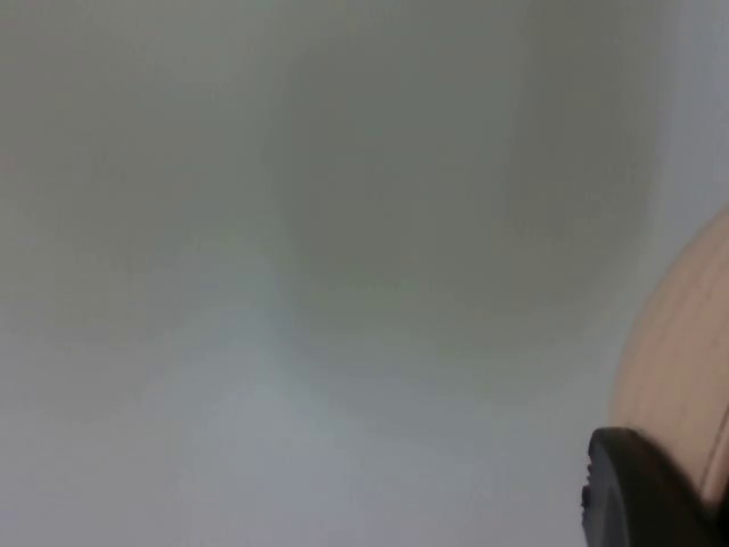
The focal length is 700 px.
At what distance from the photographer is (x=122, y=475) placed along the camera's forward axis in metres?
0.195

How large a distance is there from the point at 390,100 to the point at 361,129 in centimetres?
1.3

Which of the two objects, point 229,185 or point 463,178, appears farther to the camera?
point 463,178

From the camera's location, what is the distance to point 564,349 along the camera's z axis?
0.811 ft

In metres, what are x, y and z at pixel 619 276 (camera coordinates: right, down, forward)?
(0.090, -0.003, 0.252)

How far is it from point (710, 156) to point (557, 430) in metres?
0.116

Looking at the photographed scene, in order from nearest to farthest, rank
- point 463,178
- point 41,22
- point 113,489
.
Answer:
point 41,22, point 113,489, point 463,178

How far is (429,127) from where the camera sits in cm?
21.5

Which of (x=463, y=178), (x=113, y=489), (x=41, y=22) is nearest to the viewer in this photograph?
(x=41, y=22)

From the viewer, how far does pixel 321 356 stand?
0.697 feet

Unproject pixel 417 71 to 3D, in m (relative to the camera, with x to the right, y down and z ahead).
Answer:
(0.015, -0.065, 0.211)

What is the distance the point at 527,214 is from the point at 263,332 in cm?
9.6

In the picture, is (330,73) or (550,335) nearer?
(330,73)

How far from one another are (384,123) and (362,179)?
0.018 metres

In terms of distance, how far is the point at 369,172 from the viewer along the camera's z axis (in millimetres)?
210

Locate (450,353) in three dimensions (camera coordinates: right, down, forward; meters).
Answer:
(0.027, 0.022, 0.229)

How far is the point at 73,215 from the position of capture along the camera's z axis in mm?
180

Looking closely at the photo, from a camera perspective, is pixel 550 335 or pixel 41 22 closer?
pixel 41 22

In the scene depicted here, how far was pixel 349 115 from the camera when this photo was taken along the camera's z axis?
205mm

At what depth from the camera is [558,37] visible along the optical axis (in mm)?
229

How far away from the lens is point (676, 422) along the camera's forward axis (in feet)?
0.344

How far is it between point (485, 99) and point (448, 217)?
0.128ft

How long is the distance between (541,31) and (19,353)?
0.594 ft
